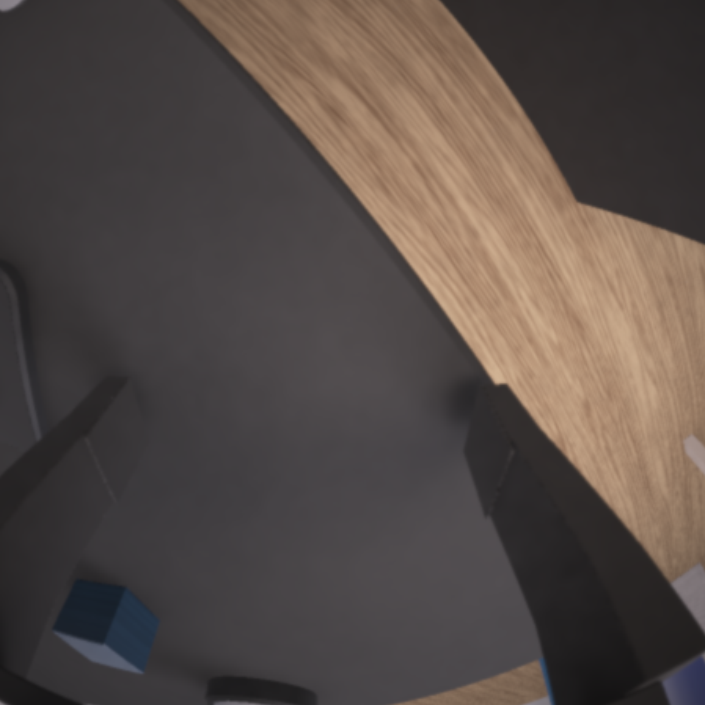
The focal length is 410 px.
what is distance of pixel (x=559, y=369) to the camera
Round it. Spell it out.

thirty-six inches

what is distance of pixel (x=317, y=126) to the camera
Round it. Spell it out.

twenty-six inches

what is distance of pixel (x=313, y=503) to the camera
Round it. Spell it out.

five inches

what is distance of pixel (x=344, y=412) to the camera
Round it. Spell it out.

five inches

